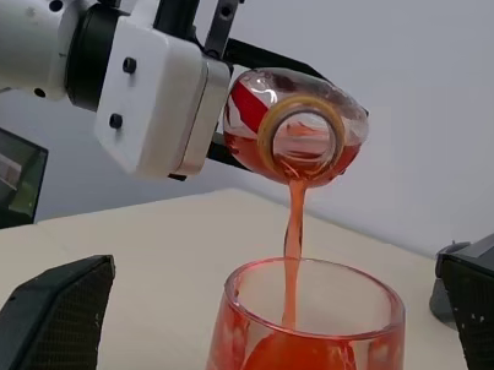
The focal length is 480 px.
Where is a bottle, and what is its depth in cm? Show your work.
Location: (292, 126)
Endpoints: (274, 179), (312, 76)
Span in pixels = √((312 − 274)² + (179 − 76)²) = 110 px
Real span ≈ 4.4 cm
Distance from the camera = focal length × real span ÷ span in pixels = 480 × 4.4 ÷ 110 = 19.2 cm
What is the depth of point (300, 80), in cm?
19.2
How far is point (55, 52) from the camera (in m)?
0.213
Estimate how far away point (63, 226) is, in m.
0.746
